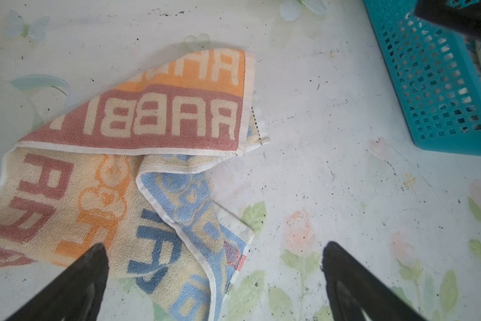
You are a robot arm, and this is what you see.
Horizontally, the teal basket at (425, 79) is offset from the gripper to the right.
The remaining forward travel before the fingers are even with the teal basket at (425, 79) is 233 millimetres.
